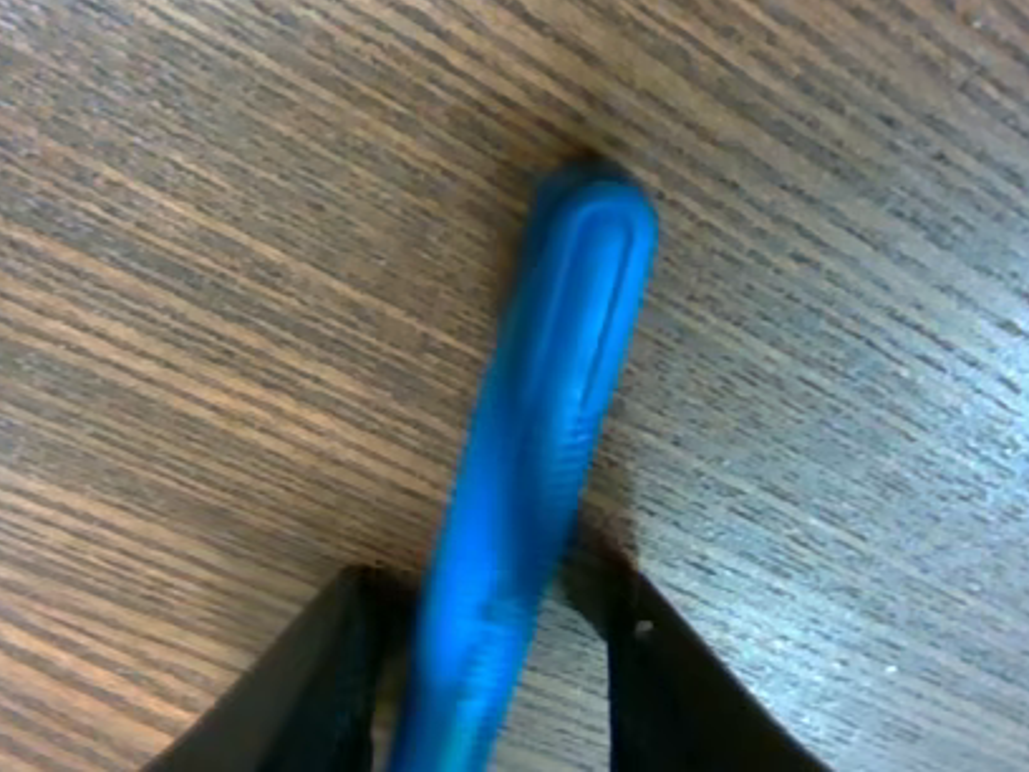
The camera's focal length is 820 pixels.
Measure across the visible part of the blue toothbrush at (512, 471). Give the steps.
True span ≈ 1.2 cm
Edges: (461, 457), (580, 490)
Apparent span = √((580 - 461)² + (490 - 457)²) = 123 px
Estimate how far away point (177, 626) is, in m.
0.098
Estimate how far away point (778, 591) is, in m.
0.097
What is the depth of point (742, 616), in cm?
9.8
